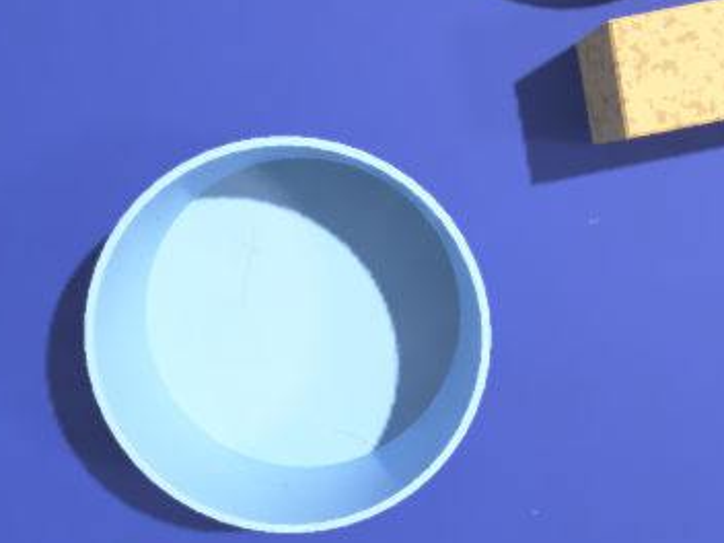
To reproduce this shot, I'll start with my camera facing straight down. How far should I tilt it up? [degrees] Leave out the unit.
6

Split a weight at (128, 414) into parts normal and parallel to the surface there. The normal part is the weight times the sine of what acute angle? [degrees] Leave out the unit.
1

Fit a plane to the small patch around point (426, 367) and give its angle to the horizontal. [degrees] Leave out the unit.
0

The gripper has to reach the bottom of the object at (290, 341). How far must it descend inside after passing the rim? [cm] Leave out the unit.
3.6

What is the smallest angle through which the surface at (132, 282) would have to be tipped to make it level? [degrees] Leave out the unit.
86

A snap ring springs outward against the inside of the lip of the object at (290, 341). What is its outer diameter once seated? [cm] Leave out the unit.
8.5

